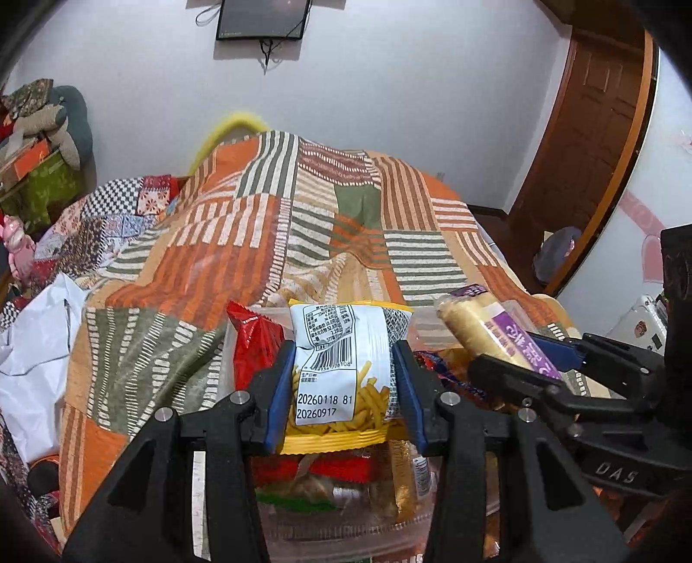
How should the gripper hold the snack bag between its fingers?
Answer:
Squeeze it gently so the bag doesn't burst and the snacks inside don't get crushed.
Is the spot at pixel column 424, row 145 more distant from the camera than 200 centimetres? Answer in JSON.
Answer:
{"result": false}
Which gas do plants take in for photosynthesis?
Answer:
Carbon dioxide
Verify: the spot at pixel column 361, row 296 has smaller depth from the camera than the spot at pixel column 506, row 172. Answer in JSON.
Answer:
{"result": true}
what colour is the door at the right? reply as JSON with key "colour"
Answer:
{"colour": "brown"}
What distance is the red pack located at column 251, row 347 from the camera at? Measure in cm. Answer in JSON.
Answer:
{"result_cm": 14.1}
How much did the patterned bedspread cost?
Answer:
Can't tell from the photo.
